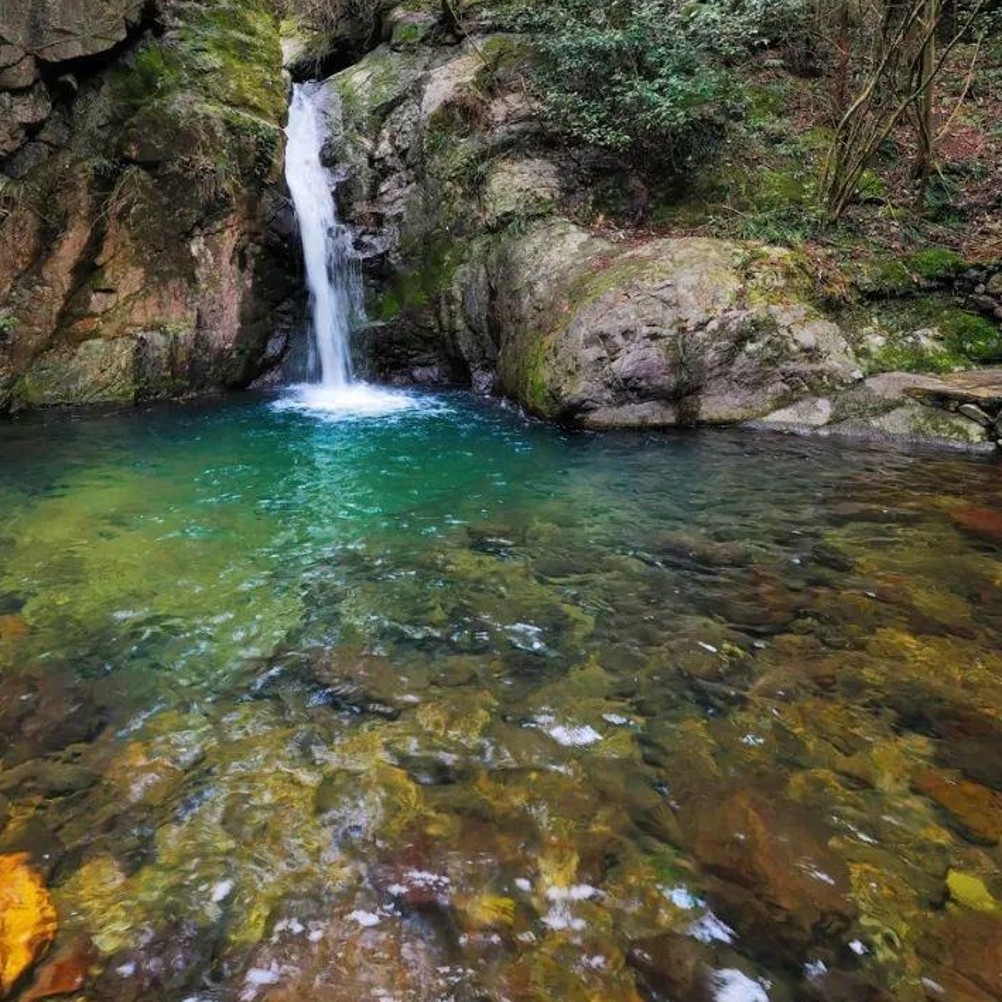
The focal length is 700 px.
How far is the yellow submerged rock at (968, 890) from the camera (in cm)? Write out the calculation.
Endpoints: (944, 883), (996, 902)
Real size ≈ 17.4 cm
Size in pixels = sqrt((996 - 944)^2 + (902 - 883)^2) = 55 px
Depth = focal length * real size / size in pixels = 700 * 17.4 / 55 = 221.5 cm
